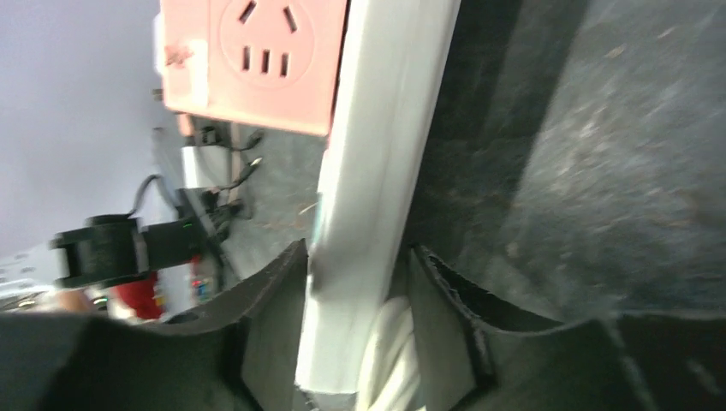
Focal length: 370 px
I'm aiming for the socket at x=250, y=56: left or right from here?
My answer: left.
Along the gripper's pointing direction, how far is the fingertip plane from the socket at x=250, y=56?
2.1 centimeters from the fingertips.
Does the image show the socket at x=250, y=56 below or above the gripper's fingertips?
In the image, the socket at x=250, y=56 is above the gripper's fingertips.
